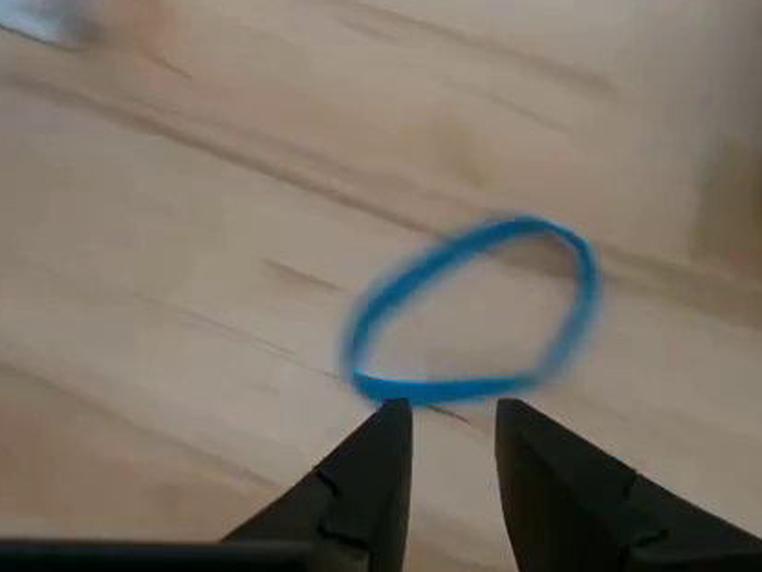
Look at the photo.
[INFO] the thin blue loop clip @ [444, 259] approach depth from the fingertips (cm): 6.4
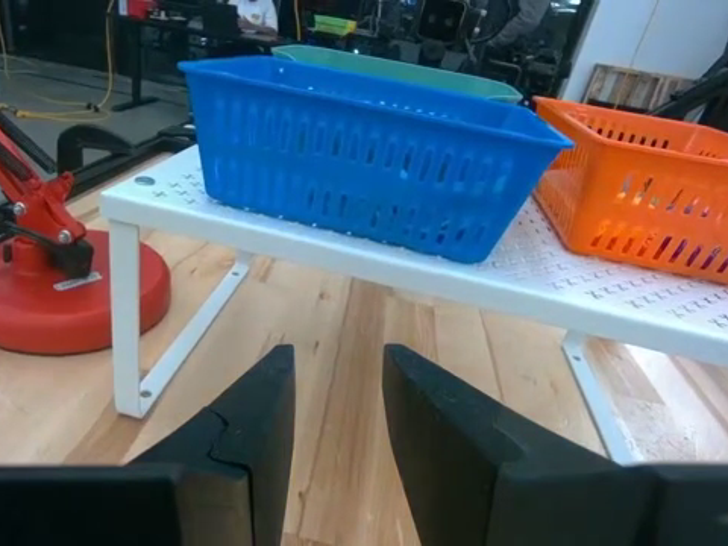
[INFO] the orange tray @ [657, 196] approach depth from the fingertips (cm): 11.7
